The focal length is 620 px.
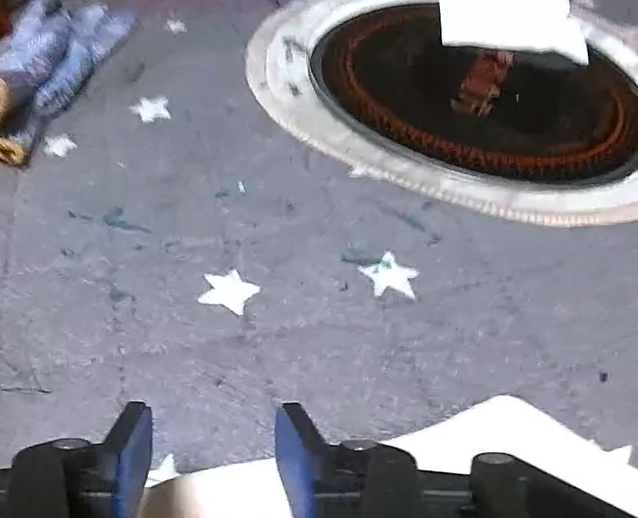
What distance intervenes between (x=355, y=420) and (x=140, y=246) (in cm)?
12.6

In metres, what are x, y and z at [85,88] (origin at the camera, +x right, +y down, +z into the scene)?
(-0.147, -0.111, 0.370)

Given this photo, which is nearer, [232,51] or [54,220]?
[54,220]

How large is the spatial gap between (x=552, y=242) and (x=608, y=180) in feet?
0.242

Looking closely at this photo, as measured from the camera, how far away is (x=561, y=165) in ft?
1.075

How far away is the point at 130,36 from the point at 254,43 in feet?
0.311

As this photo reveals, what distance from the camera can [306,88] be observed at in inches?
14.60

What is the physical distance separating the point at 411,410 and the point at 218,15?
344 millimetres

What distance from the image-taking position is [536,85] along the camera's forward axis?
1.270ft

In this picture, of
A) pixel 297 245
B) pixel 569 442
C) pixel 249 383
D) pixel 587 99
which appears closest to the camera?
pixel 569 442

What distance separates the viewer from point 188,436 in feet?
0.685

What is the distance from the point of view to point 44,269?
0.261 meters

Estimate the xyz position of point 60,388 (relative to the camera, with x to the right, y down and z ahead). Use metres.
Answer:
(-0.097, 0.050, 0.219)

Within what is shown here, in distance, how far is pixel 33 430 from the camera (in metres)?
0.205

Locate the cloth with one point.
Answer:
(588,482)

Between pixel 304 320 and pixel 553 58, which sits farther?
pixel 553 58

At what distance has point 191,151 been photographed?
0.322 m

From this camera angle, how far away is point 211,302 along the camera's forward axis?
0.251 m
